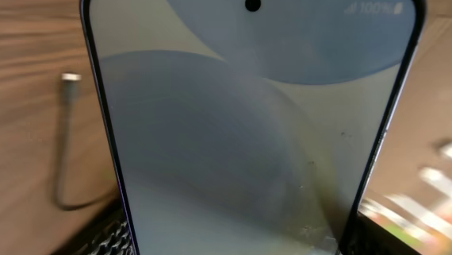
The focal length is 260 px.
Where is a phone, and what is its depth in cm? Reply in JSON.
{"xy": [250, 77], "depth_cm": 6.3}
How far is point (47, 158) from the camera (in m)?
0.266
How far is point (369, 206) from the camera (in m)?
1.010
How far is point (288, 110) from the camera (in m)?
0.066
